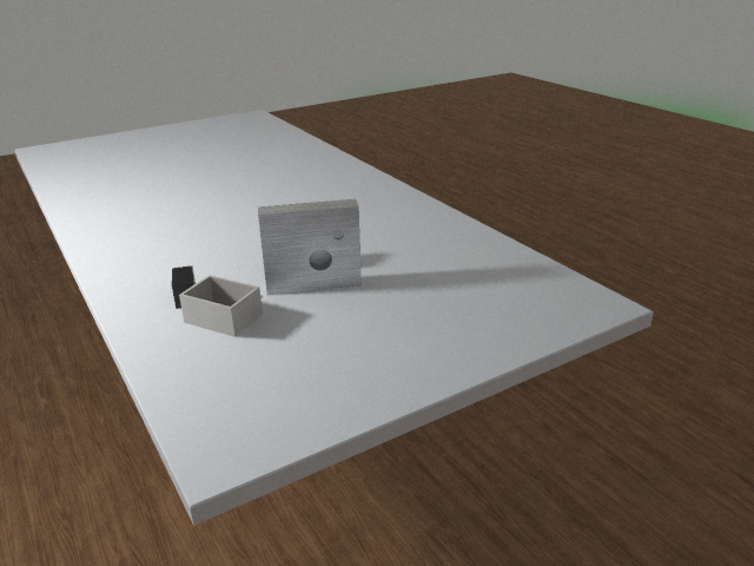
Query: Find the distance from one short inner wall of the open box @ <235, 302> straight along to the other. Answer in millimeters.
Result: around 91 mm
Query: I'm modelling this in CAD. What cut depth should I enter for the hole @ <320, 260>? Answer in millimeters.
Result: around 22 mm
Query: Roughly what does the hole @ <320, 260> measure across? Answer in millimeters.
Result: around 39 mm
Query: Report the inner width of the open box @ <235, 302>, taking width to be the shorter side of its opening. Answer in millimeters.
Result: around 65 mm
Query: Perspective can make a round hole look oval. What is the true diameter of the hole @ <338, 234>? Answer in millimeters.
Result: around 18 mm
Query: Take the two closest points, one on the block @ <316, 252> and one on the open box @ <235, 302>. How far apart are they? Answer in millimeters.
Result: around 56 mm
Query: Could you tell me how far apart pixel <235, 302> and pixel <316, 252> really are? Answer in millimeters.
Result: around 160 mm
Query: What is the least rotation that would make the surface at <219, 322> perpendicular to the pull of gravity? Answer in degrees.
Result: around 90°
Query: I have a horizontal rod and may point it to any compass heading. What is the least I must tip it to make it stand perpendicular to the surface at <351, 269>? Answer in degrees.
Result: around 0°
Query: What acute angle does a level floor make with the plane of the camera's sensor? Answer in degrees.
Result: around 62°
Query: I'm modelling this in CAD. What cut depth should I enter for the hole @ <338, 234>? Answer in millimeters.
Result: around 5 mm
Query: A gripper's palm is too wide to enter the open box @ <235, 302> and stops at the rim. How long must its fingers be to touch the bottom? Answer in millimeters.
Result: around 46 mm
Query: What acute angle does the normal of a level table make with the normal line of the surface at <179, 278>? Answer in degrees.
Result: around 1°
